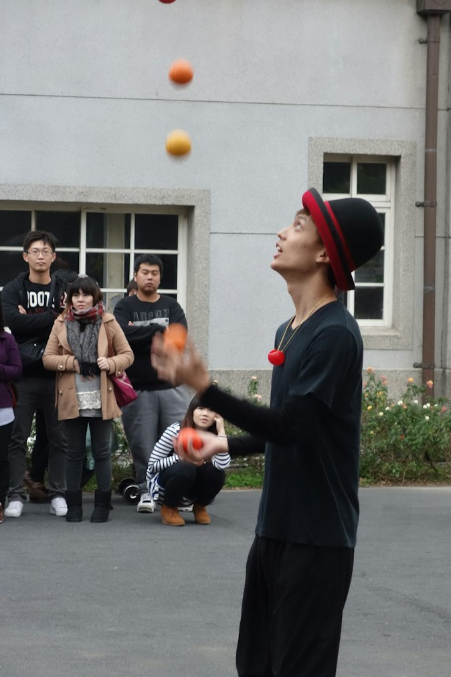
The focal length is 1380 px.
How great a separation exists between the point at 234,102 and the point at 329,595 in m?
11.7

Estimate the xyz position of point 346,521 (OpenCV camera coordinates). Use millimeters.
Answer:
(359, 542, 4058)

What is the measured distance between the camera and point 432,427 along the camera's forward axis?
44.6 ft

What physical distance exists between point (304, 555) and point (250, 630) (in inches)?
12.9

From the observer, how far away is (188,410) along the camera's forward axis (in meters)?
10.4

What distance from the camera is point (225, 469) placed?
12379 mm

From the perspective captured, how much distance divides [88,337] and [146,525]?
154 cm

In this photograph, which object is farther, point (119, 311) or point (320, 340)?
point (119, 311)

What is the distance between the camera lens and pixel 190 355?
366 cm

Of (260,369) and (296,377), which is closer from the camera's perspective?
(296,377)

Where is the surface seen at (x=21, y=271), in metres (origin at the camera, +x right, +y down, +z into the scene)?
(-2.24, -0.73, 15.17)

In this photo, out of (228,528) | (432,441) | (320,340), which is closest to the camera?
(320,340)

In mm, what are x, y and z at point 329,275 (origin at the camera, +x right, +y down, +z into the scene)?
(312, -188, 4141)

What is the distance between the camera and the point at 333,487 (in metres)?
4.03

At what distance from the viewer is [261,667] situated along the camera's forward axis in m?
4.13

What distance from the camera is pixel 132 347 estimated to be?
11.6 meters

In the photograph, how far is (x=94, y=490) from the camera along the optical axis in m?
12.5

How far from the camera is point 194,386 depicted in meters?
3.68

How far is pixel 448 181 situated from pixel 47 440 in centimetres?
615

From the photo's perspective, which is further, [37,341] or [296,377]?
[37,341]

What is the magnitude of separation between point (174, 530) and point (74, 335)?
1.75 metres

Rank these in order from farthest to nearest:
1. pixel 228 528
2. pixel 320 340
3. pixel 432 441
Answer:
pixel 432 441, pixel 228 528, pixel 320 340

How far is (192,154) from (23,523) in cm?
564
